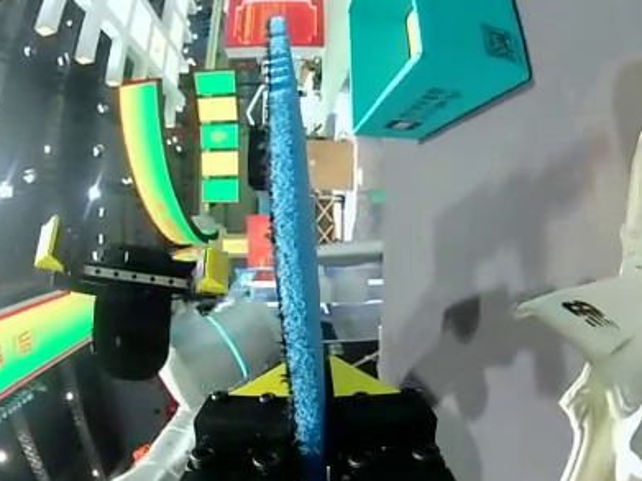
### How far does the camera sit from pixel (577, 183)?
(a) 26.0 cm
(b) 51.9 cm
a

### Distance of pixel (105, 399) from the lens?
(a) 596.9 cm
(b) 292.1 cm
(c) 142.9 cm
a

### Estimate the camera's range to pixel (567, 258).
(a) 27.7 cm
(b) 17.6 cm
a

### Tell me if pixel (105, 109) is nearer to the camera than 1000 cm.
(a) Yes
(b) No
a

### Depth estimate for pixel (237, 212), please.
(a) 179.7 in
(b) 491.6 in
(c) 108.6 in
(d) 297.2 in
d

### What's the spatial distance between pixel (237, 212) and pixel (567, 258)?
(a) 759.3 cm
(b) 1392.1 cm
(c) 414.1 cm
a

